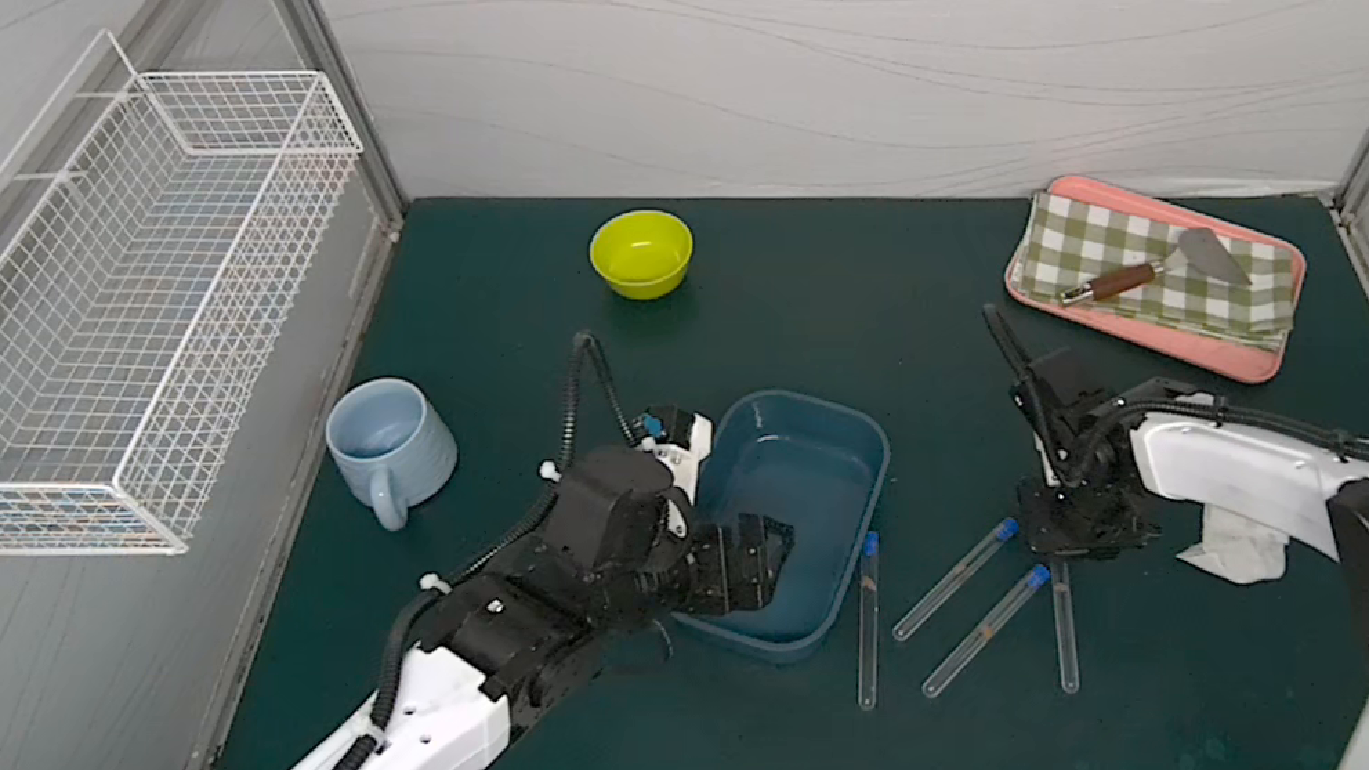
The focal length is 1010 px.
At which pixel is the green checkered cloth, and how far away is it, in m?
(1061, 245), 1.190 m
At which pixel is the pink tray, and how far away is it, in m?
(1261, 365), 1.073 m
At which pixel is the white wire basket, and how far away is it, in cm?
(75, 350), 70.0 cm
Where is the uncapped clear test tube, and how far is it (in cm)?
(866, 582), 91.7 cm
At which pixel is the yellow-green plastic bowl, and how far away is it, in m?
(638, 253), 1.146 m
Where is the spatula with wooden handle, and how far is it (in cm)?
(1197, 250), 118.1 cm
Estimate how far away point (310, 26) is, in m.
1.043
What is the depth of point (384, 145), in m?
1.198
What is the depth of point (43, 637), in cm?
71.3
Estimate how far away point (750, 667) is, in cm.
87.0
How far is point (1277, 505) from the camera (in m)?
0.579
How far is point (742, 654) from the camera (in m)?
0.860
